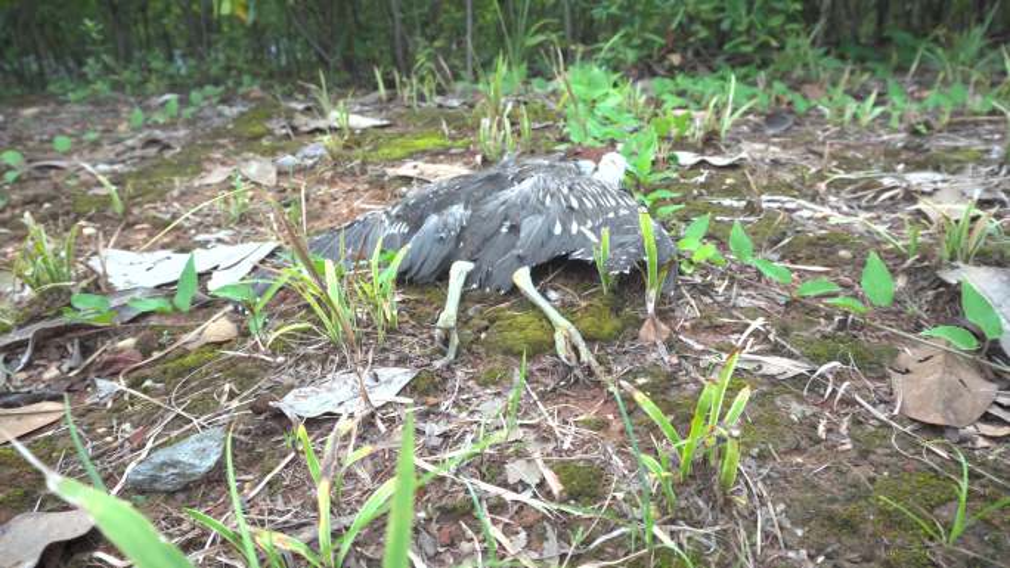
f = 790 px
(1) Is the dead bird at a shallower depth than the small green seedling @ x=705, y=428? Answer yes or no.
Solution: No.
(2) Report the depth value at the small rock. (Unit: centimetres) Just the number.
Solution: 57
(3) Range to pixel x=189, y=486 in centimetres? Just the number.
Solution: 56
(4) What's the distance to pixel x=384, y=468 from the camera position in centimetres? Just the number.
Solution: 56
